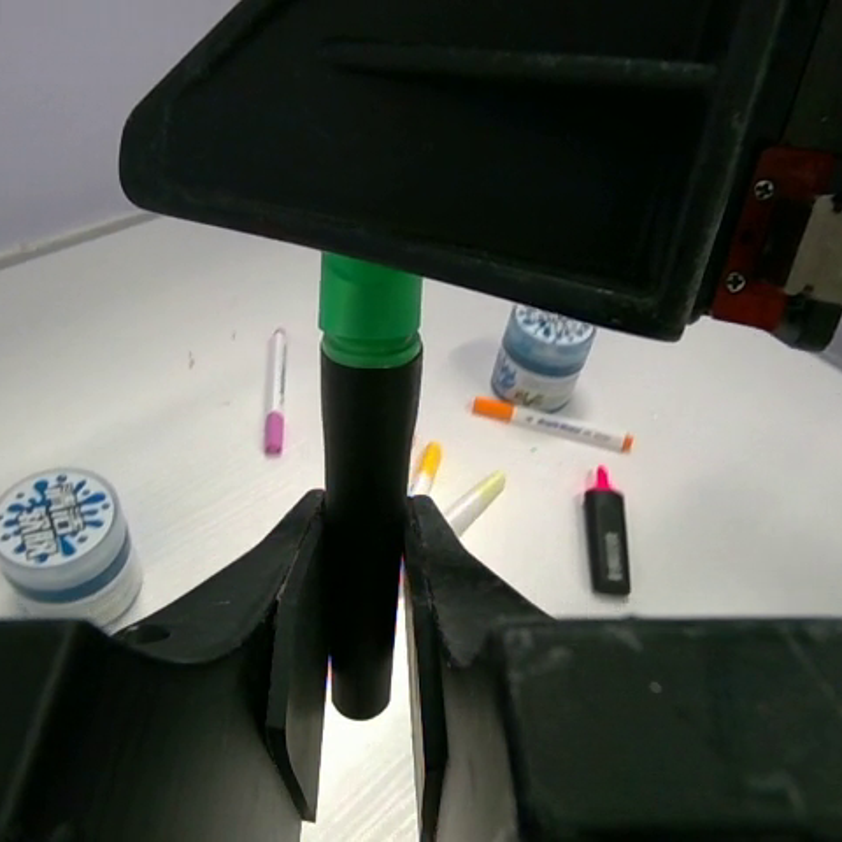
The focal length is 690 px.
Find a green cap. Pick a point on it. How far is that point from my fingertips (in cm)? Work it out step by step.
Where the fingertips would meet: pixel (369, 505), depth ≈ 14.9 cm
Green cap: pixel (369, 302), depth ≈ 10.2 cm
Forward = object depth − fingertip depth = 10.2 − 14.9 = -4.7 cm
Right of the fingertips ≈ 0.2 cm
Down from the fingertips ≈ -3.5 cm
Distance = √(forward² + right² + down²) = √((-4.7)² + 0.2² + (-3.5)²) = 5.9 cm
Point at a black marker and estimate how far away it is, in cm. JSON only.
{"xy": [604, 504], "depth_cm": 46.3}
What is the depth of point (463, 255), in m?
0.08
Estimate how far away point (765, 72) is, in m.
0.06
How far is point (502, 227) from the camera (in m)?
0.08
